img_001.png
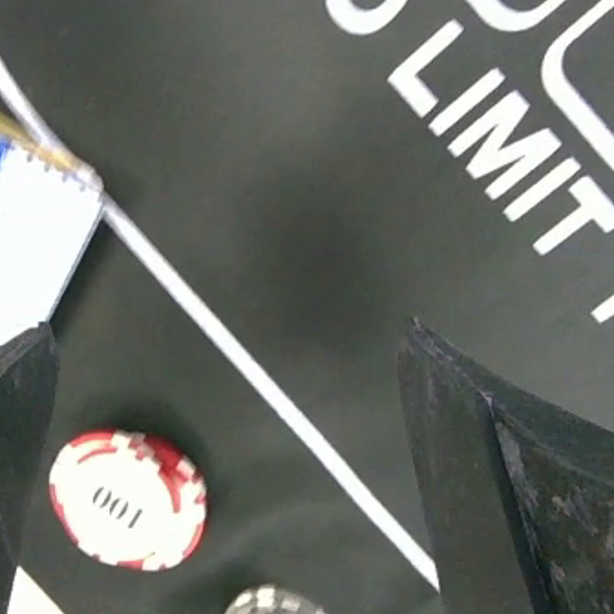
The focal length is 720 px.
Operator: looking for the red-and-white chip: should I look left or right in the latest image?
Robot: left
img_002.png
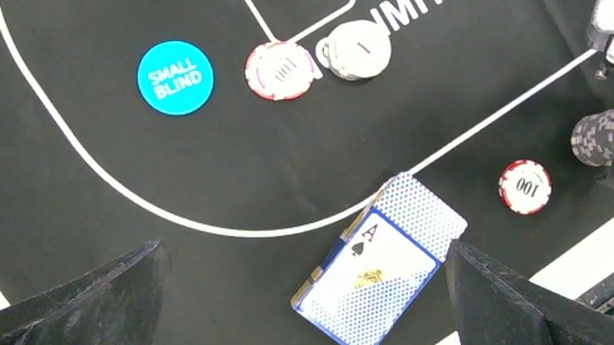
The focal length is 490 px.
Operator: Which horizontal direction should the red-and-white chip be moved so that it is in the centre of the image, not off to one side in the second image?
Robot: left
